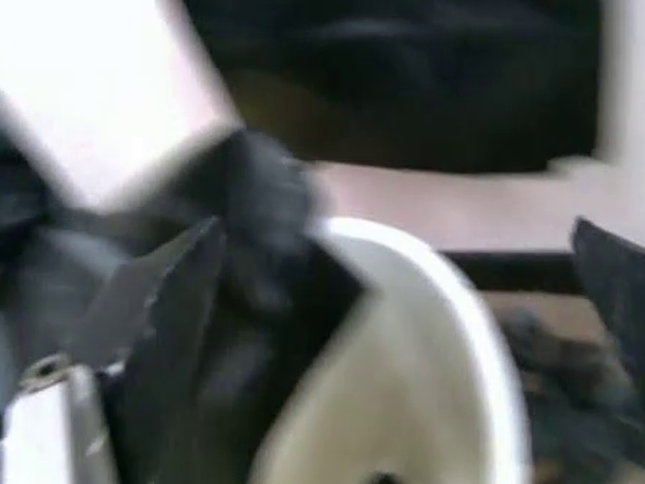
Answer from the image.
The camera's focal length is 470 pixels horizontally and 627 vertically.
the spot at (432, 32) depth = 12.9 in
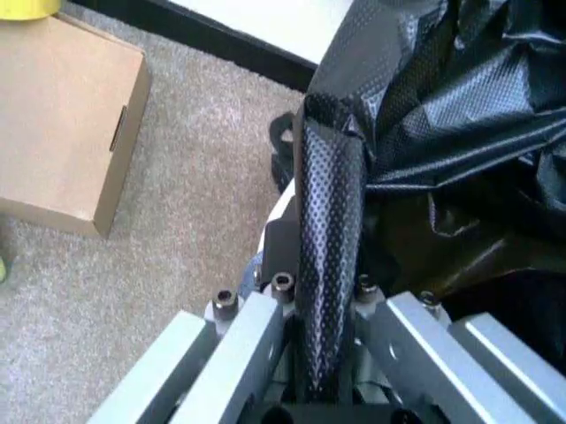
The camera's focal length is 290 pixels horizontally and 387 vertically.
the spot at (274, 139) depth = 18.4 in
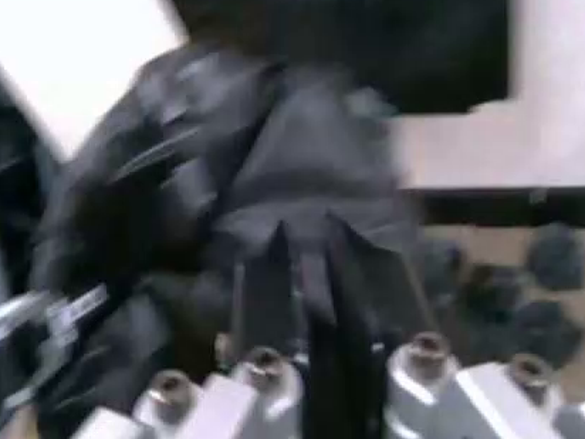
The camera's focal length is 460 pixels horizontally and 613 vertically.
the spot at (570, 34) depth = 17.7 in
